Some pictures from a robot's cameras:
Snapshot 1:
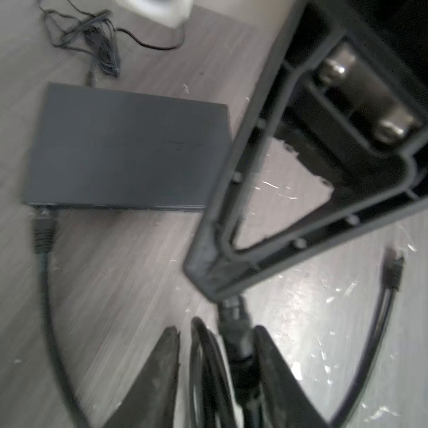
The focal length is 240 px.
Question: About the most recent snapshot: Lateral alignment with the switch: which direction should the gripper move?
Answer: Left

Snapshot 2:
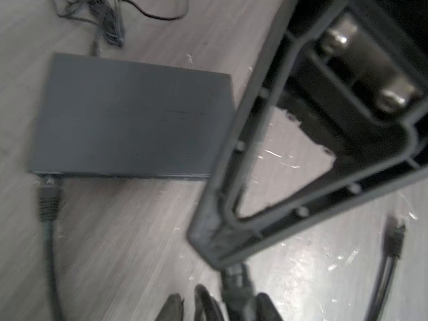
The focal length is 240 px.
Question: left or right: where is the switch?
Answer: Left

